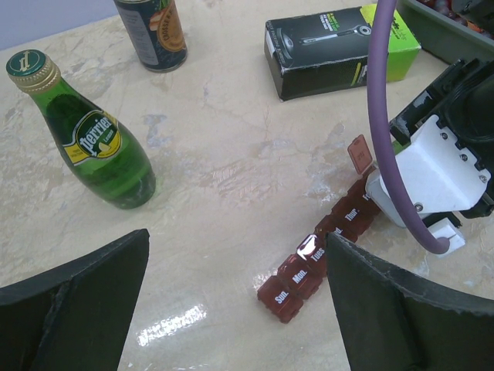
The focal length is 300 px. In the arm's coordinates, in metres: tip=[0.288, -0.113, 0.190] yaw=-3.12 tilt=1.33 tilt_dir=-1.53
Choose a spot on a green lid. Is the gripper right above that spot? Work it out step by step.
Green lid: at (26, 62)
Where the gripper would land: (253, 293)
Gap right in the image ≈ -0.139 m
Gap up in the image ≈ 0.118 m
Image right, in the arm's axes = (cos(yaw), sin(yaw)) = (cos(-3.12), sin(-3.12)) = (-1.000, -0.022)
Image up, in the arm's axes = (-sin(yaw), cos(yaw)) = (0.022, -1.000)
Move = gap right * image right + gap up * image up = -0.139 * (-1.000, -0.022) + 0.118 * (0.022, -1.000) = (0.142, -0.115) m
Target = tip + move = (0.288, -0.113) + (0.142, -0.115) = (0.430, -0.228) m
Distance to move = sqrt(0.142^2 + (-0.115)^2) = 0.183 m
Lined up (within 0.02 m)? 0.183 >= 0.02, so no
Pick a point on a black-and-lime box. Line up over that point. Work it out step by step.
Black-and-lime box: at (316, 52)
Where the gripper would land: (253, 293)
Gap right in the image ≈ 0.086 m
Gap up in the image ≈ 0.280 m
Image right, in the arm's axes = (cos(yaw), sin(yaw)) = (cos(-3.12), sin(-3.12)) = (-1.000, -0.022)
Image up, in the arm's axes = (-sin(yaw), cos(yaw)) = (0.022, -1.000)
Move = gap right * image right + gap up * image up = 0.086 * (-1.000, -0.022) + 0.280 * (0.022, -1.000) = (-0.080, -0.282) m
Target = tip + move = (0.288, -0.113) + (-0.080, -0.282) = (0.208, -0.395) m
Distance to move = sqrt((-0.080)^2 + (-0.282)^2) = 0.293 m
Lined up already (within 0.02 m)? 0.293 >= 0.02, so no
